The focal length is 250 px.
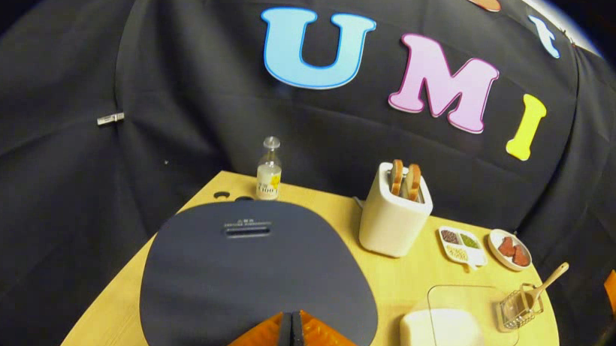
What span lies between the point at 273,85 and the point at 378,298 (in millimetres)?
666

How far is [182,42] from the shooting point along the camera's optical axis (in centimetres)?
57.8

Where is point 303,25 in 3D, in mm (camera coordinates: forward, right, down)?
(580, -4, -495)

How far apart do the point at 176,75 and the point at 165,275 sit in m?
0.719

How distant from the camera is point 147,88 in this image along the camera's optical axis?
62.4 centimetres

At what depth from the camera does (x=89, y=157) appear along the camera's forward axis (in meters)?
0.533

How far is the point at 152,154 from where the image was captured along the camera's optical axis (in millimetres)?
717

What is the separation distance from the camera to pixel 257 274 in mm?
184

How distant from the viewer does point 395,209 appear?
17.88 inches

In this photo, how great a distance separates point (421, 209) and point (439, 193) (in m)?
0.359

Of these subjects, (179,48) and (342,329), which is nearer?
(342,329)

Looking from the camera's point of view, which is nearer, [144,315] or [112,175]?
[144,315]

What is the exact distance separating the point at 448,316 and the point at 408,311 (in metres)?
0.088

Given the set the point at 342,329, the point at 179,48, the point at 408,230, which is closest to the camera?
the point at 342,329

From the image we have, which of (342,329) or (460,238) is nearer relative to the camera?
(342,329)

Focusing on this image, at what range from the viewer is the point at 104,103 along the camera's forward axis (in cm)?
55.0

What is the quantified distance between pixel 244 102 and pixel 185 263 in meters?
0.601

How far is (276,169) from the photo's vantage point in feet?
1.995

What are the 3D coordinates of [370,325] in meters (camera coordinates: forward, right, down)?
(0.153, 0.054, 0.137)

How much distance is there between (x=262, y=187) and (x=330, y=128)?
0.275m

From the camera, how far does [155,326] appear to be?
114 millimetres

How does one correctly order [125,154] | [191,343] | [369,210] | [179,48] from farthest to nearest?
[125,154] → [179,48] → [369,210] → [191,343]

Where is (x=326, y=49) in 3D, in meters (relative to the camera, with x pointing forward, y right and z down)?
(0.606, 0.058, -0.405)
